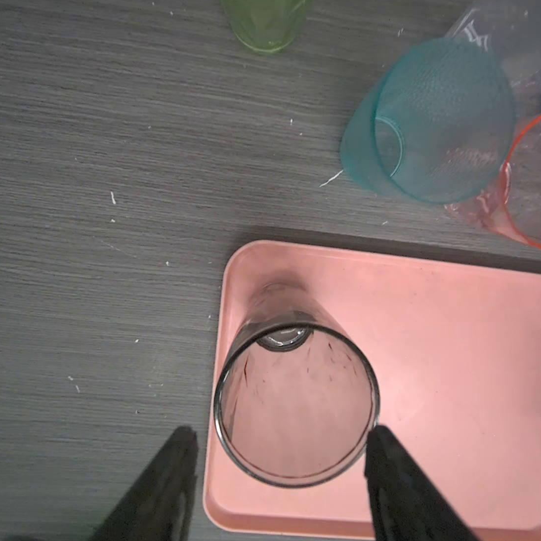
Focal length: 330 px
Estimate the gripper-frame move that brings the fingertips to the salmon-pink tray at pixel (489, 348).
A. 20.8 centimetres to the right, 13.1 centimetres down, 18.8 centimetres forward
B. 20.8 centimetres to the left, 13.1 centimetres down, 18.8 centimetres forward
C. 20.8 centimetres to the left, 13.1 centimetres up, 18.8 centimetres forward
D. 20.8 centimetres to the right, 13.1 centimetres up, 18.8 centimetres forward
A
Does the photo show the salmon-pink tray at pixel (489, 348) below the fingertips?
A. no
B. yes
A
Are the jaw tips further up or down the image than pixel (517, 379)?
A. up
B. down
B
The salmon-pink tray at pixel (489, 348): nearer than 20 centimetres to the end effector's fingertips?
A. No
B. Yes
A
